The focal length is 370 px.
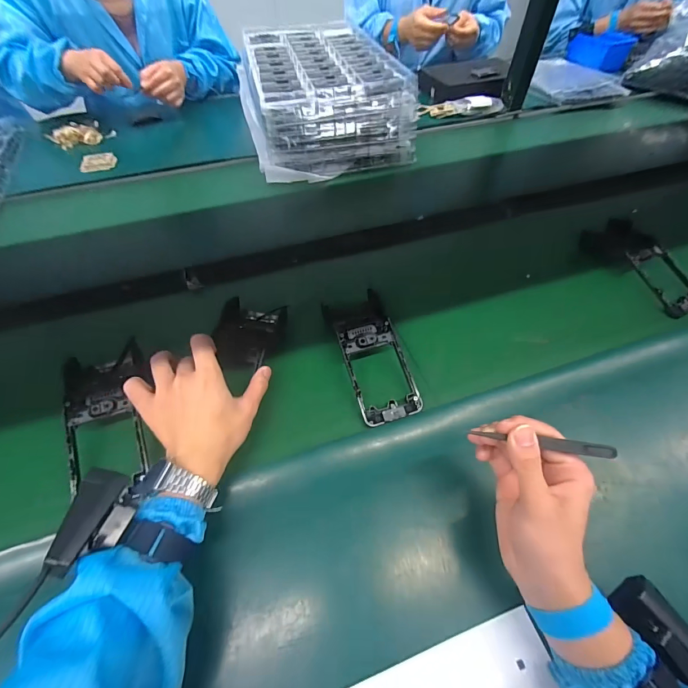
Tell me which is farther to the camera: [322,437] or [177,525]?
[322,437]

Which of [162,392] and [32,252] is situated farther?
[32,252]

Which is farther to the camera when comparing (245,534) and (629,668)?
(245,534)

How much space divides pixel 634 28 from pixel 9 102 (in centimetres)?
188.1

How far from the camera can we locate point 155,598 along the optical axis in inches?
9.57

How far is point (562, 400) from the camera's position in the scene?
0.42 m

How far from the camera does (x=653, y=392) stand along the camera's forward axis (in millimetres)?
425

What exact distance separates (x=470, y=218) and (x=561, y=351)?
29.6 centimetres

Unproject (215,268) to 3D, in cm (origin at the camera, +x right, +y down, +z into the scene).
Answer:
(-19.7, -11.5, 56.5)

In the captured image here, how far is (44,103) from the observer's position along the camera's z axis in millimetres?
833

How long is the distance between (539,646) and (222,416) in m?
0.34

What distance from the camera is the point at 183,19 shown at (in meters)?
0.90

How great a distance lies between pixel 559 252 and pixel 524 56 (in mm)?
540

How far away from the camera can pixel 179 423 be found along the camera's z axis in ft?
1.15

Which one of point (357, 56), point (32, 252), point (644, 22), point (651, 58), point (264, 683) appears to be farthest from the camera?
point (644, 22)

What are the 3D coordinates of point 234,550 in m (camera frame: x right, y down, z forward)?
(-0.100, 0.189, 0.336)

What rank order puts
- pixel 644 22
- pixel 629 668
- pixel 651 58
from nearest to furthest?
pixel 629 668 < pixel 651 58 < pixel 644 22

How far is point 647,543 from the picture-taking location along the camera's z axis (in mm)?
357

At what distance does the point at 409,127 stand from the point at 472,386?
56.4cm

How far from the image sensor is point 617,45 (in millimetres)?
1012

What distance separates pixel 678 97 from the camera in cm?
95.6

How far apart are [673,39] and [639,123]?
0.629ft

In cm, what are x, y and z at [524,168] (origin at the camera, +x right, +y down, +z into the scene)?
(54.8, -53.5, 112.0)
